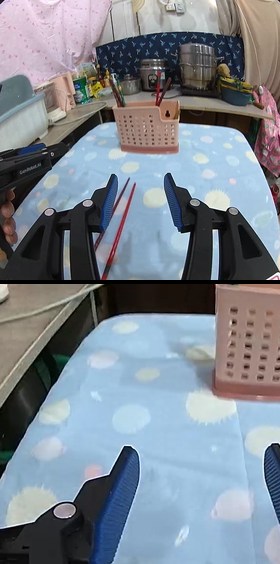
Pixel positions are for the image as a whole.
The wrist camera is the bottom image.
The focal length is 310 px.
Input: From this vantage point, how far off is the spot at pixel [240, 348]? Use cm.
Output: 32.0 cm
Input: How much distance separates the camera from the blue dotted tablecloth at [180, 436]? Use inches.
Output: 13.2 in
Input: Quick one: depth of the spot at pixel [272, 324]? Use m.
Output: 0.286 m
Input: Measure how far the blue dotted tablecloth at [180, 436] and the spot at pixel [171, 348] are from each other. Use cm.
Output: 17.5 cm
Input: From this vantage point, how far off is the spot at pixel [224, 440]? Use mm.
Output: 324 mm
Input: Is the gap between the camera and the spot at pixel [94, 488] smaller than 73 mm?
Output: no
